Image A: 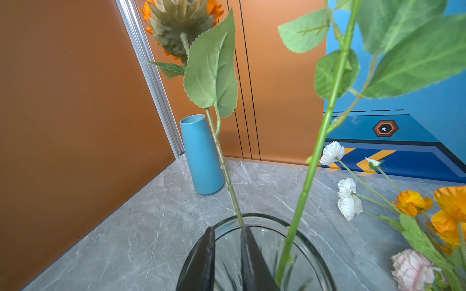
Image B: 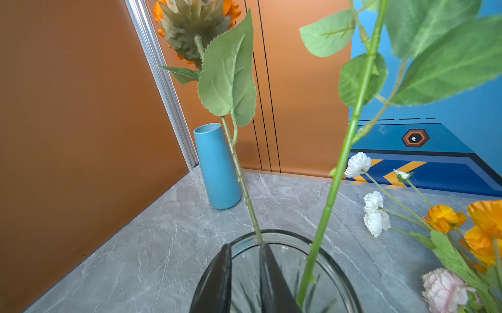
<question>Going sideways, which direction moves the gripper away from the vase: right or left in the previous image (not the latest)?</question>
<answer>left</answer>
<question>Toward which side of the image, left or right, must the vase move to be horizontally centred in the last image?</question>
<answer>left</answer>
